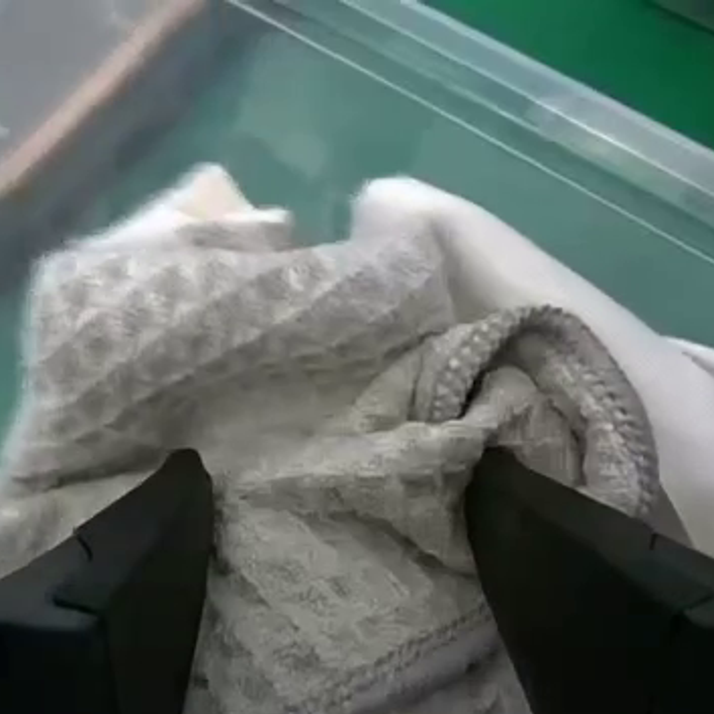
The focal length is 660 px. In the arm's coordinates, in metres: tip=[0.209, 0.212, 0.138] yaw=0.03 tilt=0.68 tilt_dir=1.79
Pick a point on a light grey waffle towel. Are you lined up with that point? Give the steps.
Light grey waffle towel: pixel (330, 547)
Going straight down, the gripper lands at: (337, 484)
Gap right in the picture ~ -0.001 m
Gap up in the picture ~ -0.011 m
Picture right, in the arm's axes = (cos(yaw), sin(yaw)) = (cos(0.03), sin(0.03)) = (1.000, 0.030)
Picture up, in the arm's axes = (-sin(yaw), cos(yaw)) = (-0.030, 1.000)
Move = gap right * picture right + gap up * picture up = -0.001 * (1.000, 0.030) + (-0.011) * (-0.030, 1.000) = (-0.001, -0.011) m
New position = tip + move = (0.209, 0.212) + (-0.001, -0.011) = (0.208, 0.201) m
Length of the move = sqrt((-0.001)**2 + (-0.011)**2) = 0.011 m
Lined up (within 0.02 m)? 0.011 < 0.02, so yes
